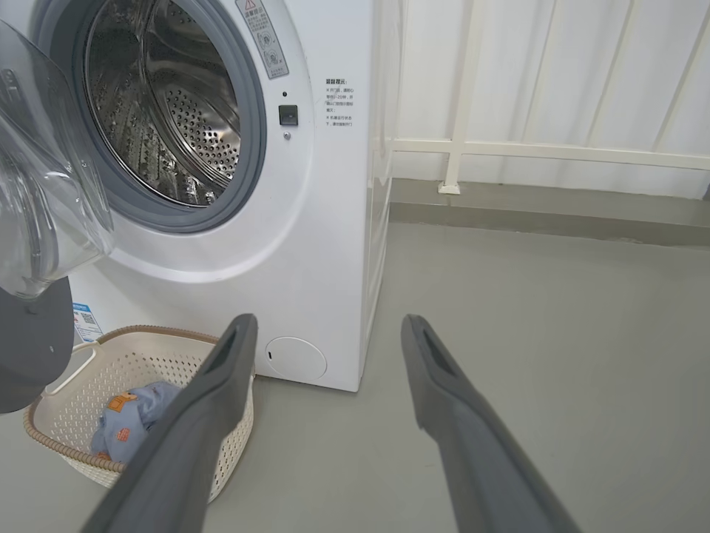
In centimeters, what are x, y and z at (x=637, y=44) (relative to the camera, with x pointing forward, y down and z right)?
(99.9, -58.2, 73.8)

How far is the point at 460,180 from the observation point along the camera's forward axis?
1.339 meters

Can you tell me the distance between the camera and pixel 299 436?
0.558 m

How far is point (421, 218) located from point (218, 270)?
2.597ft

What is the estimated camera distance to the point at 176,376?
59.6 cm

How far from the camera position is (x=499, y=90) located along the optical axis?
3.646ft

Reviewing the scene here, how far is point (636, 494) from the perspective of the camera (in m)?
0.509

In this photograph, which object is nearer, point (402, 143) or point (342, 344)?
point (342, 344)

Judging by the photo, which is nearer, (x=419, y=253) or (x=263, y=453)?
(x=263, y=453)

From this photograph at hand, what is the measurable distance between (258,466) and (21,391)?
0.344 metres

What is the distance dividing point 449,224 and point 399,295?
414mm

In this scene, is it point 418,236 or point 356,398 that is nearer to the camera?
point 356,398

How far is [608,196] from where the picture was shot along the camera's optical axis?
1.247 m

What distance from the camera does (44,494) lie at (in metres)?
0.457

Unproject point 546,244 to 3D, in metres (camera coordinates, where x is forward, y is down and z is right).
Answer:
(1.108, -0.063, 0.545)

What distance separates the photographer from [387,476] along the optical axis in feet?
1.691

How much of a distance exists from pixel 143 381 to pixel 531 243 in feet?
3.422

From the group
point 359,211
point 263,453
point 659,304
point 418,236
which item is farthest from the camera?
point 418,236

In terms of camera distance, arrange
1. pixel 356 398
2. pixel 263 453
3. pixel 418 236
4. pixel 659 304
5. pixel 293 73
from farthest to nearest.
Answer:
pixel 418 236, pixel 659 304, pixel 356 398, pixel 263 453, pixel 293 73

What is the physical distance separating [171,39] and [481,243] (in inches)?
35.98

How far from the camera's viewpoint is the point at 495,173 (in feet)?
4.308

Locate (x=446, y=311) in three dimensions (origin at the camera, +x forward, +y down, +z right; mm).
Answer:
(832, 98, 197)

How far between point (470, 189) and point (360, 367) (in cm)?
89.4
